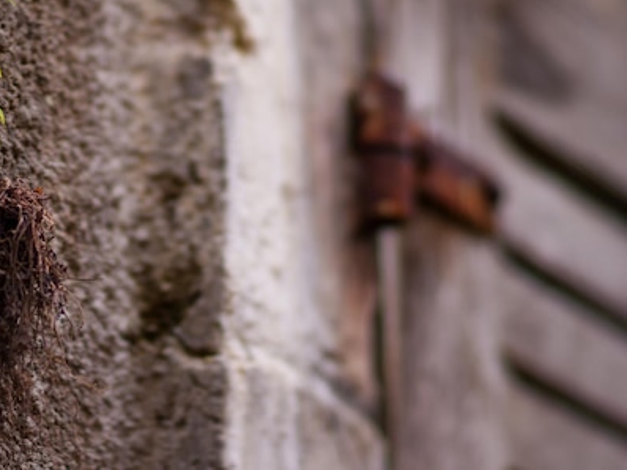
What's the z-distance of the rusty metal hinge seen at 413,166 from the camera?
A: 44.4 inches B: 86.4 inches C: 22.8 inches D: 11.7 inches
A
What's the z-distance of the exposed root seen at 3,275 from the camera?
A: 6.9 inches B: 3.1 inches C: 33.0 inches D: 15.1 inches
C
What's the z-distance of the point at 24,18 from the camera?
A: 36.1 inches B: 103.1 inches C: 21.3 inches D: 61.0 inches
A
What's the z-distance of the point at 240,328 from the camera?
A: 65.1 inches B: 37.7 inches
B
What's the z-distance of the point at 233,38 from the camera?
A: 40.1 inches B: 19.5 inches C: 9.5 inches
A
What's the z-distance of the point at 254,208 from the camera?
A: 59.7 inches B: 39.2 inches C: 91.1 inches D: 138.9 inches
B
